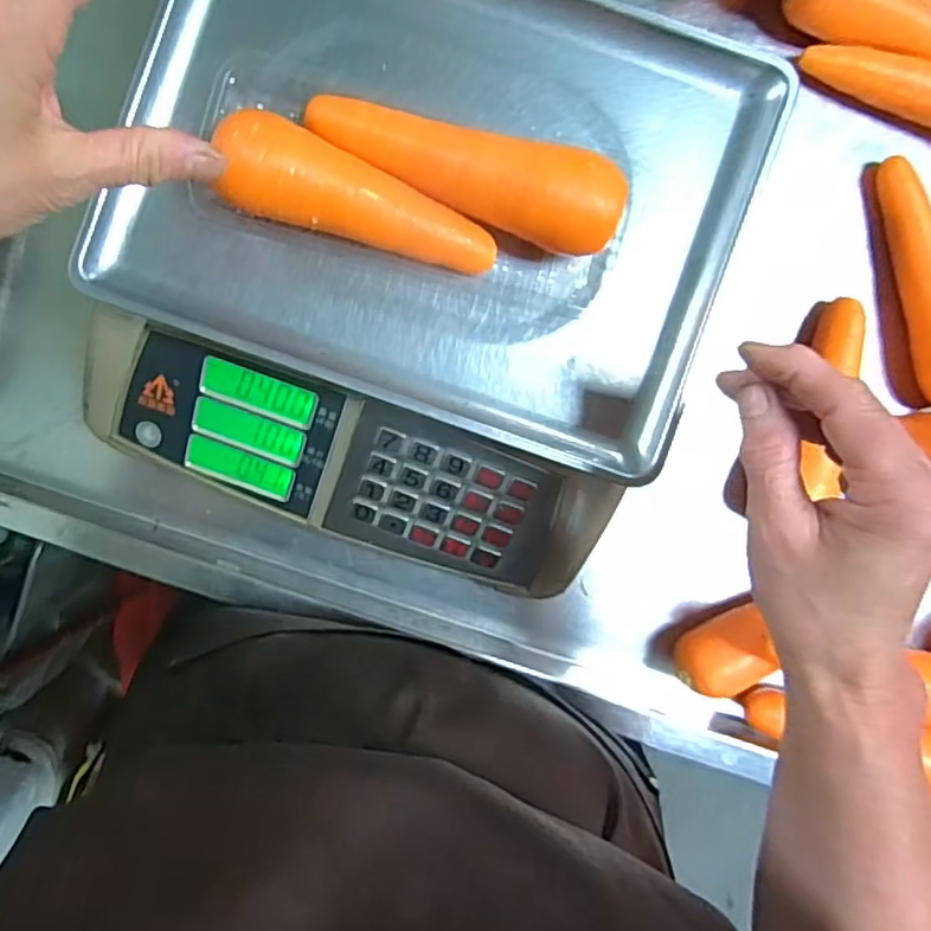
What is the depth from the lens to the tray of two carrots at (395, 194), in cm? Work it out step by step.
Opposite edges: (211, 140), (619, 230)
True span across the line of sight: about 21.7 cm
Span in pixels = sqrt((619 - 211)^2 + (230 - 140)^2) = 418 px
Focal length: about 690 px
Distance = focal length * true span / span in pixels = 690 * 21.7 / 418 = 35.8 cm
